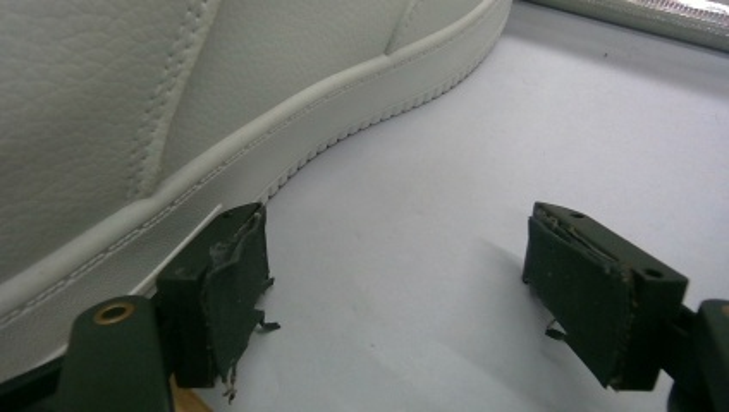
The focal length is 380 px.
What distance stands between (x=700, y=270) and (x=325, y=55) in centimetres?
12.3

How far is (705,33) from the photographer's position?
0.570 ft

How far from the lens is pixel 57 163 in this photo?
64mm

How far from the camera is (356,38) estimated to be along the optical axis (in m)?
0.110

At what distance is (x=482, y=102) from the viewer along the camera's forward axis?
0.155 metres

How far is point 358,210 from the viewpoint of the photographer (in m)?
0.121

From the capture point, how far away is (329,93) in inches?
4.49

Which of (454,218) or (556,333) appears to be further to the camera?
(454,218)

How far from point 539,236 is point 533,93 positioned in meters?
0.097

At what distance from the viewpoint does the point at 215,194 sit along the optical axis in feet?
0.322

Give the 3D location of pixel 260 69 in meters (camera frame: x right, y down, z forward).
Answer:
(-0.026, -0.034, 0.092)

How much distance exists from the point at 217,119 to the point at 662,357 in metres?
0.101

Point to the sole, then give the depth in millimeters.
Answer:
(330, 112), 121 millimeters

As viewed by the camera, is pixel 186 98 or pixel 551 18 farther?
pixel 551 18

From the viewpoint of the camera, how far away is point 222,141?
9.5 centimetres

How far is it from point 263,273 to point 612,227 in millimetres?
105

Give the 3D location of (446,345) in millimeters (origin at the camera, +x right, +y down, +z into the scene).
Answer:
(21, 36, 95)

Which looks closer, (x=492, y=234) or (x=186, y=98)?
(x=186, y=98)
